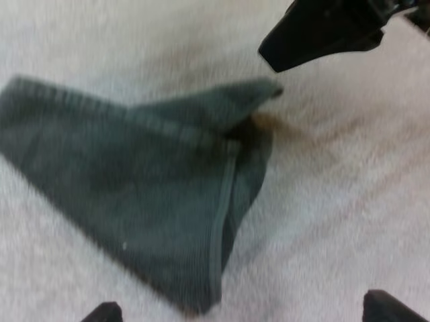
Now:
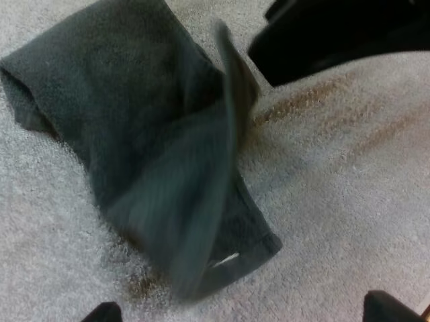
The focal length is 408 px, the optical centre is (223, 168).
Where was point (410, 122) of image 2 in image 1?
[415, 166]
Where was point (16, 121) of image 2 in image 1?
[37, 188]
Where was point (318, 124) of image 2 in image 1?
[323, 173]
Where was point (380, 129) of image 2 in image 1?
[386, 174]
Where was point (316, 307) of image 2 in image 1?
out of view
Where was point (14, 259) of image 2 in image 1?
out of view
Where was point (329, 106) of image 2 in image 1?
[334, 155]
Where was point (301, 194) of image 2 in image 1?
[311, 244]
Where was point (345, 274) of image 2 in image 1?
out of view
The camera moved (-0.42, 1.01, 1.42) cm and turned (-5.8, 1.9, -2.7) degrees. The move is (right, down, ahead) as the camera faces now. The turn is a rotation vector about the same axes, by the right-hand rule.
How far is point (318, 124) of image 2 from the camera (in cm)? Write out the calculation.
In image 1: (323, 173)
Lens distortion: small
Without the rotation = (323, 173) rotated by (5.8, -1.9, 2.7) degrees = (310, 136)
Shift in y = 136 - 124 = 12 px
Pixels from centre = 136 - 168 = -32 px
Depth = (focal length · move down - pixels from centre · move ahead) / shift = (408 · 1.01 - (-32) · 1.42) / 12 = (412.08 - (-45.44)) / 12 = 457.52 / 12 = 38.1 cm
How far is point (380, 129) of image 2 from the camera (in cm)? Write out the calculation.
In image 1: (386, 174)
Lens distortion: small
Without the rotation = (386, 174) rotated by (5.8, -1.9, 2.7) degrees = (371, 140)
Shift in y = 140 - 129 = 11 px
Pixels from centre = 140 - 168 = -28 px
Depth = (focal length · move down - pixels from centre · move ahead) / shift = (408 · 1.01 - (-28) · 1.42) / 11 = (412.08 - (-39.76)) / 11 = 451.84 / 11 = 41.1 cm
